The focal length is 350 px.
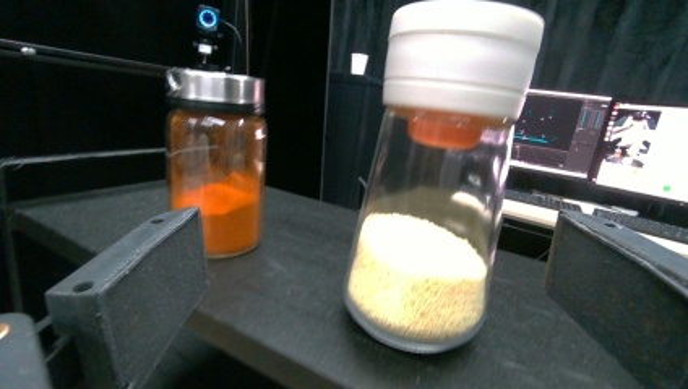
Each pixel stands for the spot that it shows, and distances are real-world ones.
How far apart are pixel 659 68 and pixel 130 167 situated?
2.04m

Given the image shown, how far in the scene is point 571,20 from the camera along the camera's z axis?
66.00 inches

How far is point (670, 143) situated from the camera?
1.38 meters

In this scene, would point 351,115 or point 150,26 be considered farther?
point 351,115

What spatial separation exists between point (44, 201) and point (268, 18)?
4.254 ft

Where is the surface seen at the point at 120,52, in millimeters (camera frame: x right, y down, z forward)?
(-693, -446, 1089)

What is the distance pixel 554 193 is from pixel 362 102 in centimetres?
105.5

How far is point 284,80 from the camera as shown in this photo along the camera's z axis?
1.37 metres

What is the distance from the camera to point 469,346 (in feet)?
0.52

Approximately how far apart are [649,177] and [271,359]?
181.6 cm

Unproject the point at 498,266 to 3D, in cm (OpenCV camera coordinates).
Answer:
(11.0, 5.0, 24.9)

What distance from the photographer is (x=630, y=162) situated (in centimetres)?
146.4

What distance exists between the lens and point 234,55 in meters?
1.35

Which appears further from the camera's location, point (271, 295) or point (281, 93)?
point (281, 93)

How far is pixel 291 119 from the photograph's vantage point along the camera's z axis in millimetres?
1385

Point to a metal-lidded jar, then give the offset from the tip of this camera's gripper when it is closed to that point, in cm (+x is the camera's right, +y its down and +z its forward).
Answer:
(215,162), offset (-7.8, -2.6, 7.6)

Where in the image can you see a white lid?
(463,59)

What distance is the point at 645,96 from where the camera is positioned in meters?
1.55

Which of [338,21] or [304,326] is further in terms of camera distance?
[338,21]
